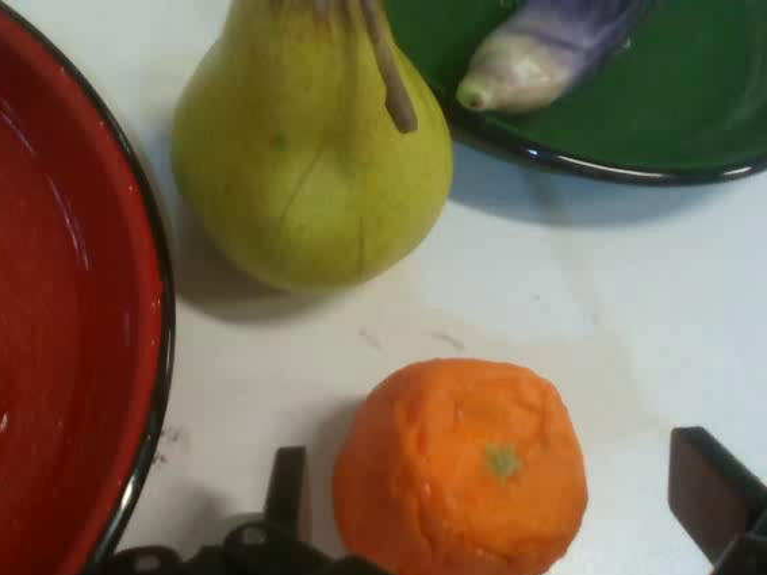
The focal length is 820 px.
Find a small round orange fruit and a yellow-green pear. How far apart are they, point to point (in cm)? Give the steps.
Small round orange fruit: at (463, 475), depth ≈ 18.6 cm
Yellow-green pear: at (307, 149), depth ≈ 19.4 cm
Difference in the image plane ≈ 8.4 cm
Depth difference = 19.4 − 18.6 = 0.8 cm
Distance = √(difference in the image plane² + depth difference²) = √(8.4² + 0.8²) = 8.4 cm
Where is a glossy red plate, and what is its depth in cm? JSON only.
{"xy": [10, 338], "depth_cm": 22.2}
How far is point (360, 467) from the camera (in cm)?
20.2
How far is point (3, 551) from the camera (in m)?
0.20
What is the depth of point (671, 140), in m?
0.30
